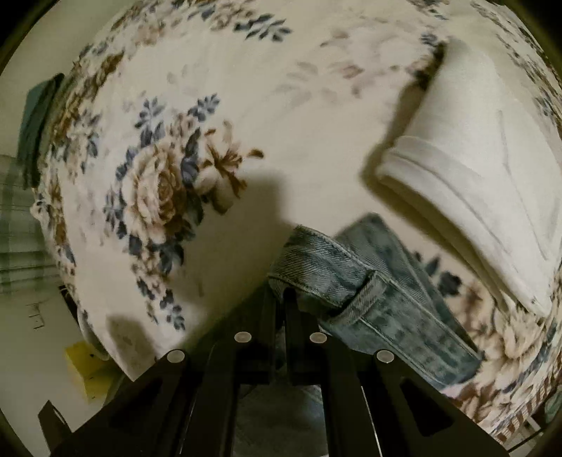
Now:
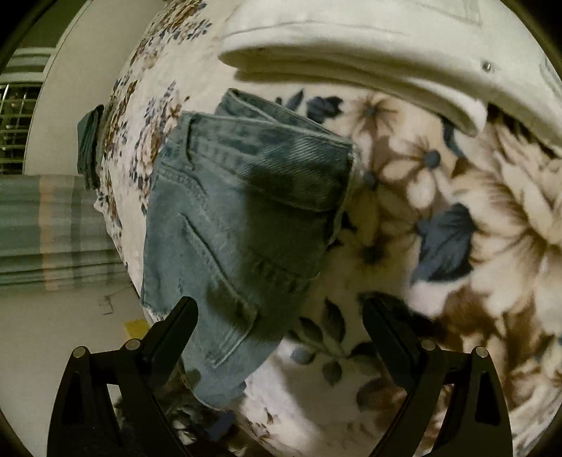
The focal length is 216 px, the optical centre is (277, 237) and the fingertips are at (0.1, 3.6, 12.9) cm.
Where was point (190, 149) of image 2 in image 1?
[367, 322]
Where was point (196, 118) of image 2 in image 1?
[389, 290]
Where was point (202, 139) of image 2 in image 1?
[394, 320]
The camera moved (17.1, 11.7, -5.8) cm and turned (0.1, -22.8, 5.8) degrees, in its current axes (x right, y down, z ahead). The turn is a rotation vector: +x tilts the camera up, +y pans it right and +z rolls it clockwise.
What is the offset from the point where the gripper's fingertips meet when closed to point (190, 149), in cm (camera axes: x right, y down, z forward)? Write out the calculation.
Same point in image 1: (367, 322)
Lens distortion: large, but it mostly cancels out here
With the camera's turn undone = (367, 322) rotated by (-0.1, 22.8, -5.8) degrees = (509, 332)
Shift in x = 509 − 190 = 319 px
Pixels from centre = 509 − 277 = 232 px
Depth = (focal length × move right − pixels from centre × move ahead) / shift = (216 × 17.1 − 232 × (-5.8)) / 319 = (3693.6 − (-1345.6)) / 319 = 5039.2 / 319 = 15.8 cm
Right of the camera ≈ -7.2 cm
Down from the camera ≈ -7.3 cm
From the fingertips = (right, down, depth) − fingertips = (-7.2, -7.3, 15.8) − (0.1, 3.6, 12.9) = (-7.3, -10.9, 2.9) cm
Would closing now pinch that exact spot? no
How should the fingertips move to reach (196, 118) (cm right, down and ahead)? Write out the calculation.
Same point in image 1: (389, 290)
Lens distortion: too large to triangulate
Depth by eye ≈ 14.3 cm
Right of the camera ≈ -6.3 cm
Down from the camera ≈ -9.4 cm
From the fingertips = (right, down, depth) − fingertips = (-6.3, -9.4, 14.3) − (0.1, 3.6, 12.9) = (-6.4, -13.0, 1.4) cm
Would closing now pinch that exact spot? no
